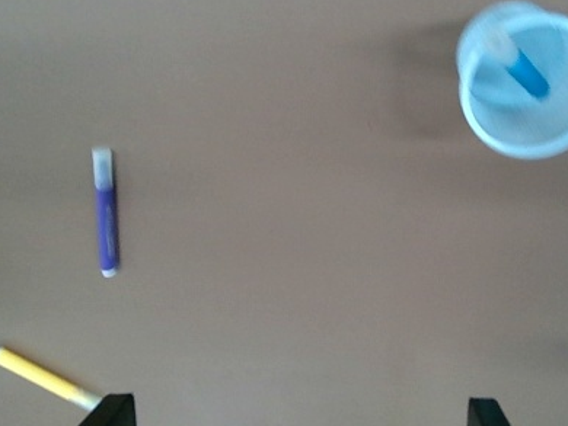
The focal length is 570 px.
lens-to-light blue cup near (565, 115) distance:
0.37 m
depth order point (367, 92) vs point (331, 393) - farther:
Point (331, 393)
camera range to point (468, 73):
0.35 m
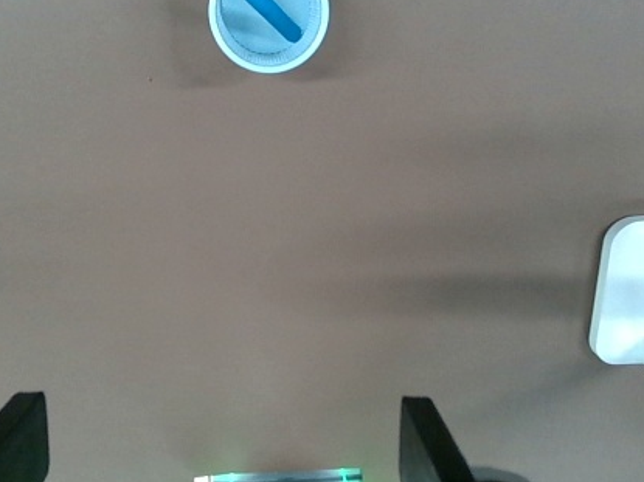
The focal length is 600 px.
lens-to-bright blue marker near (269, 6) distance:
0.47 m
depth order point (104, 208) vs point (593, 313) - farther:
Point (593, 313)
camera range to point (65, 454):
0.68 m
